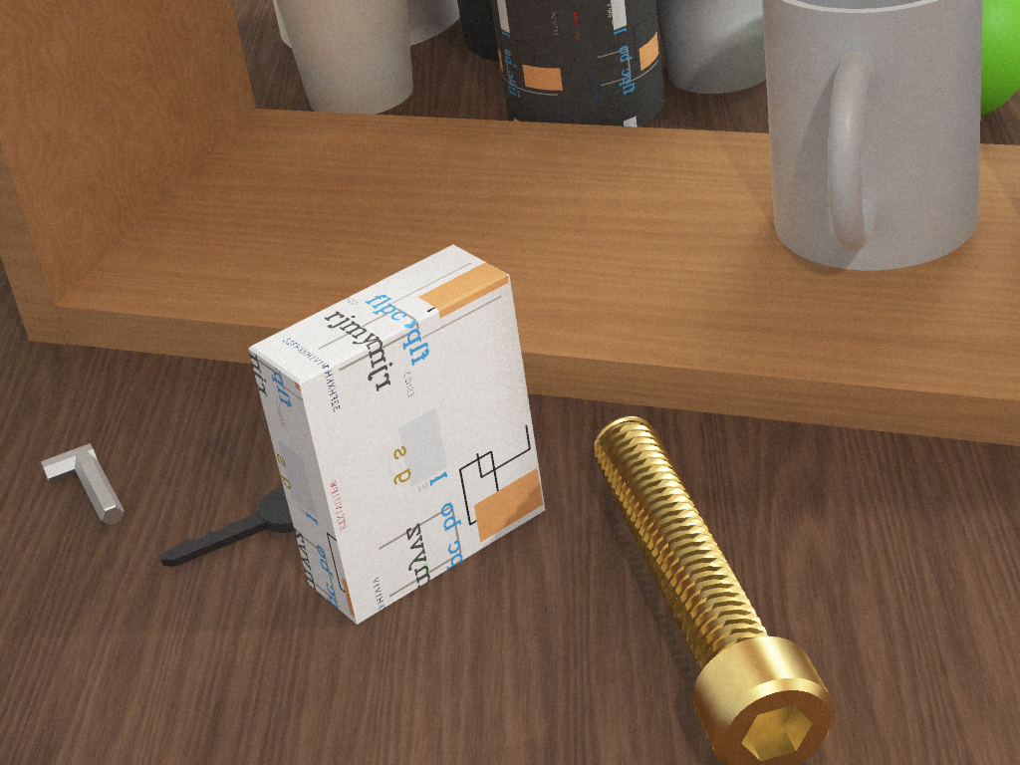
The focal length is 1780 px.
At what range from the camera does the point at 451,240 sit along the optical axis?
64.2 cm

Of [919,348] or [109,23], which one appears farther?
[109,23]

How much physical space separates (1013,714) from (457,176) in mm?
325

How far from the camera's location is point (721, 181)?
65.2cm

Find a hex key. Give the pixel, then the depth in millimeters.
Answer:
(89, 478), 565 millimeters

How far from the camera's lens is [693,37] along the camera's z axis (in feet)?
2.413

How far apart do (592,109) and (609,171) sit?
0.166ft

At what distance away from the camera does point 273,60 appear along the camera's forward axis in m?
0.841

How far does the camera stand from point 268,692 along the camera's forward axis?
0.482m

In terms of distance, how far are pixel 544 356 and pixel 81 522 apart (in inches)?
6.13

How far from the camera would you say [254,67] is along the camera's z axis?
32.97 inches

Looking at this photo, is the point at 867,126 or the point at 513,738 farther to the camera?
the point at 867,126

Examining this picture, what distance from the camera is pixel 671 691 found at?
18.21 inches

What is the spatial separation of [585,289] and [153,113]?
0.650ft

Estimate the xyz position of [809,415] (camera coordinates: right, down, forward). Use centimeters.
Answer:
(9.3, 1.0, 54.9)

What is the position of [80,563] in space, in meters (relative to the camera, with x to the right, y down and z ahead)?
(-0.131, 0.055, 0.541)

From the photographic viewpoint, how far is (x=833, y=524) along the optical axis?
509mm

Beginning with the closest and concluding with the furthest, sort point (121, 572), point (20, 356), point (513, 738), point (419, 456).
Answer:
point (513, 738) < point (419, 456) < point (121, 572) < point (20, 356)
